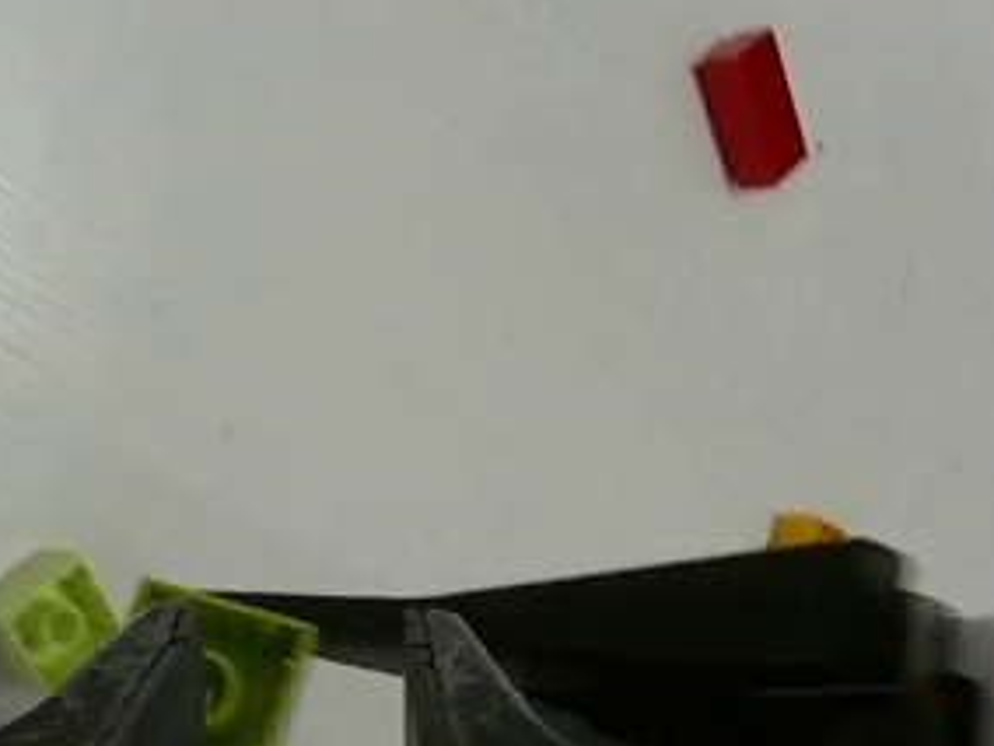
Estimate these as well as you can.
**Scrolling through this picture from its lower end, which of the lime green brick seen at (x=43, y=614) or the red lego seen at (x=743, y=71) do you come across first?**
the lime green brick

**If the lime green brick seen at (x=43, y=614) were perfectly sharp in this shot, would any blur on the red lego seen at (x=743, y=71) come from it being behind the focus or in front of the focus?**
behind the focus

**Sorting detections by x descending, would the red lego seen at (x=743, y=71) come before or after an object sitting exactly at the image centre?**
before

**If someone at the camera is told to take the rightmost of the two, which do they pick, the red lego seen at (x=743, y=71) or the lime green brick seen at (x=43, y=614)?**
the red lego

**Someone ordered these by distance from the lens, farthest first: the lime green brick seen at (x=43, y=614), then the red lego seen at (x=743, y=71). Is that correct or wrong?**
wrong

